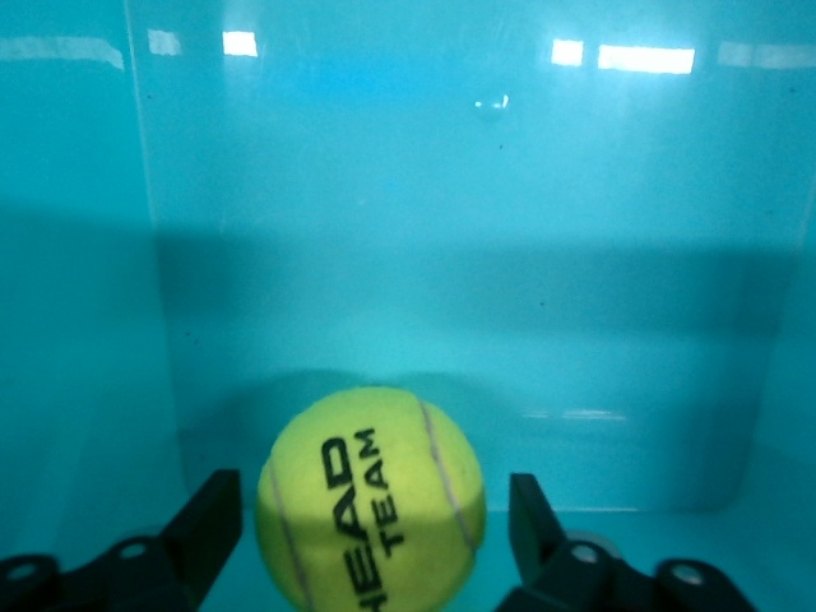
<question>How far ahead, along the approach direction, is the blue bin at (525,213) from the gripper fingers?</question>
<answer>Approx. 9 millimeters.</answer>
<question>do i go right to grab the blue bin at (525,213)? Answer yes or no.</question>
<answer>yes</answer>
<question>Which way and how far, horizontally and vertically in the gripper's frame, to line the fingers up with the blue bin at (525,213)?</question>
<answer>Right: 49 millimeters, up: 90 millimeters.</answer>
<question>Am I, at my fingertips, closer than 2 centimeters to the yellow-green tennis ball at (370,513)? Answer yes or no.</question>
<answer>no</answer>
